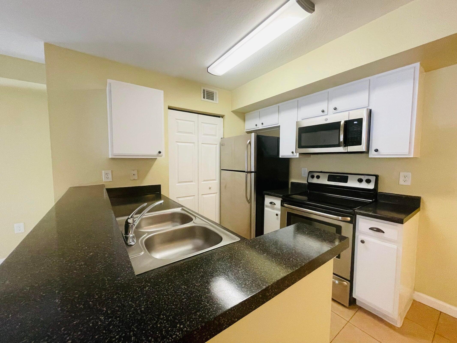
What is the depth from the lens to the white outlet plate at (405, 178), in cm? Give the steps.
Edges: (405, 172), (405, 185)
Real size across the view ≈ 12.2 cm
Apparent size = 185 - 172 = 13 px
Focal length ≈ 190 px
Distance = focal length · real size / apparent size = 190 · 12.2 / 13 = 178.3 cm
